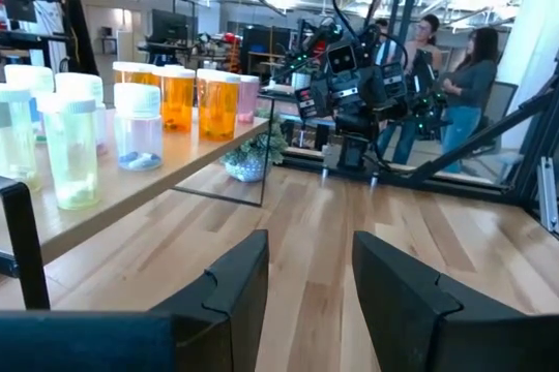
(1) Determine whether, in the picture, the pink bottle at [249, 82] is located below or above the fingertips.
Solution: above
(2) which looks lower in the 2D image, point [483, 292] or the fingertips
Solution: point [483, 292]
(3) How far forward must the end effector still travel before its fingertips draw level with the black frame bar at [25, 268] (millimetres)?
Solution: ~36 millimetres
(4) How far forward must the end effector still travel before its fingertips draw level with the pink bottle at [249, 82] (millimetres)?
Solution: ~384 millimetres
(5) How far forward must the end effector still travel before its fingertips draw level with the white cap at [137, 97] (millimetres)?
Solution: ~146 millimetres
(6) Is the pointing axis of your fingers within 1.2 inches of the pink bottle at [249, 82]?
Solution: no
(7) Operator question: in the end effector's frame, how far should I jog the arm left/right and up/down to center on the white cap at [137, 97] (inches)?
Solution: left: 4.5 inches; up: 1.4 inches
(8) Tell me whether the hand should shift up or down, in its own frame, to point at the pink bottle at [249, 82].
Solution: up
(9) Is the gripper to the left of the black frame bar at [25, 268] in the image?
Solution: no
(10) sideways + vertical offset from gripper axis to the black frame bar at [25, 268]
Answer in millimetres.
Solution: left: 132 millimetres; down: 33 millimetres
